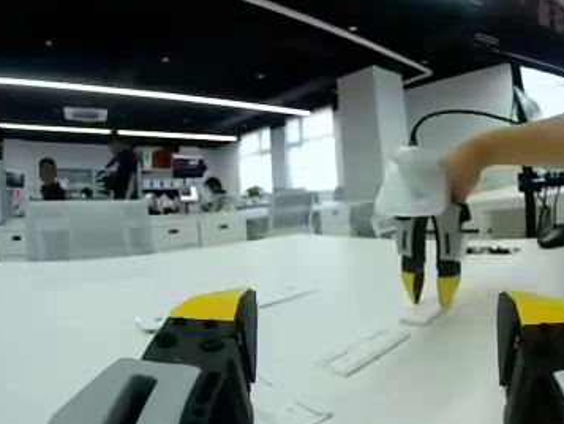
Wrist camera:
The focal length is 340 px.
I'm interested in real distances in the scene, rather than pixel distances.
From the point at 217,358, how far is the point at 447,89? Say it as you would aloud.
five hundred fifty-six centimetres
How much distance separates the camera from the point at 278,249? Say it as you would aloud.
one hundred five centimetres
Tell me by how much the point at 447,89 is farther from the camera than the point at 220,309. Say it as you would aloud.
four hundred forty-eight centimetres
Is the point at 217,358 less than 5 centimetres from the camera? (yes/no)
no
depth from camera for the point at 128,244
Say it as you would aloud.
one hundred four centimetres
Of the point at 492,247 and the point at 135,92, which has the smaller depth?
the point at 492,247
